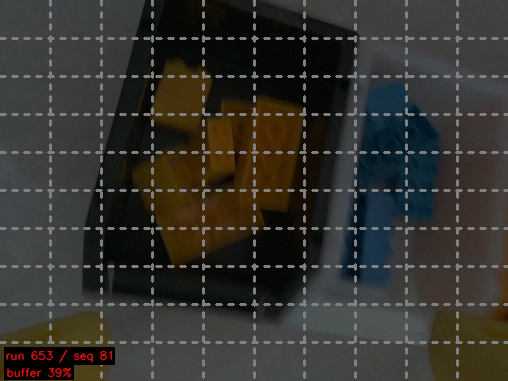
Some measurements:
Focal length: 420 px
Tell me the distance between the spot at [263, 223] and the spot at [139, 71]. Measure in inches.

about 4.8 inches

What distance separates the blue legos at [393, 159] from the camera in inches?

about 11.3 inches

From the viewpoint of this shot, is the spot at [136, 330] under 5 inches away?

no

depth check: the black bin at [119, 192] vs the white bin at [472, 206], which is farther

the white bin

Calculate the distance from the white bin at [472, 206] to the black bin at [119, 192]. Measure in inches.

about 8.8 inches

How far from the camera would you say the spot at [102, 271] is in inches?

about 8.9 inches

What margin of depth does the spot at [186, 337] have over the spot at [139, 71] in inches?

about 3.0 inches

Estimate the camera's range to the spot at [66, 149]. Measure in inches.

about 10.6 inches

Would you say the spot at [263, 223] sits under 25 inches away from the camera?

yes

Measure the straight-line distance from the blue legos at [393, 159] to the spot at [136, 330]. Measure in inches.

about 8.2 inches

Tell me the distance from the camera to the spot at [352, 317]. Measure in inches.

about 10.5 inches

